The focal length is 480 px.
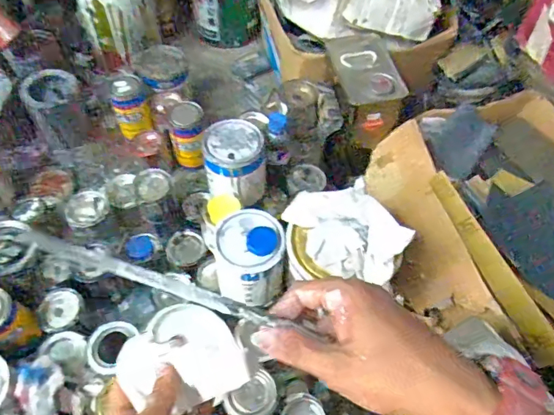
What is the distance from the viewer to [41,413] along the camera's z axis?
0.615 m

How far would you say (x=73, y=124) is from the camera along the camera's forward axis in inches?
39.42

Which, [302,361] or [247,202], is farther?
[247,202]

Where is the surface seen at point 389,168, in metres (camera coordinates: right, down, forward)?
(0.195, -0.069, 0.827)

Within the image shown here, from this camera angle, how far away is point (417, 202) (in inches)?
30.98

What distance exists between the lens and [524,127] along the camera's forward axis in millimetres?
895

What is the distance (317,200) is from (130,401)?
1.322 feet

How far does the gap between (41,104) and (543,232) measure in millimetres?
971

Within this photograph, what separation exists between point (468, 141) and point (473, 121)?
3.6cm

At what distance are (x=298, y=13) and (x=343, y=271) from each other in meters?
0.531

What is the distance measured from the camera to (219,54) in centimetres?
115.7

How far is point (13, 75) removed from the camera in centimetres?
100.1

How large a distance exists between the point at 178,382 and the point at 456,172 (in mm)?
695

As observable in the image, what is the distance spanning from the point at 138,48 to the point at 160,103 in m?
0.179

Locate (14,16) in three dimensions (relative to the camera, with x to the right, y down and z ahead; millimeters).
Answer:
(-575, -421, 1044)

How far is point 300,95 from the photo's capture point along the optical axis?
859 mm

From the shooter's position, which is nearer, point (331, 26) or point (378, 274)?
point (378, 274)

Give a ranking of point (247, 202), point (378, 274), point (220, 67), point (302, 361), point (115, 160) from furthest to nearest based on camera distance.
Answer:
1. point (220, 67)
2. point (115, 160)
3. point (247, 202)
4. point (378, 274)
5. point (302, 361)

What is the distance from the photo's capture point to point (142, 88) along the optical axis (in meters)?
0.962

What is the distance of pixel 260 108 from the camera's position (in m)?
1.117

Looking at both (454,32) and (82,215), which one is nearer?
(82,215)

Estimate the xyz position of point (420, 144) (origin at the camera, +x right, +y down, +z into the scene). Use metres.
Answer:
(0.236, -0.103, 0.784)

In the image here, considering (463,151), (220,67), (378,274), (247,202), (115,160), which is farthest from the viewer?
(220,67)
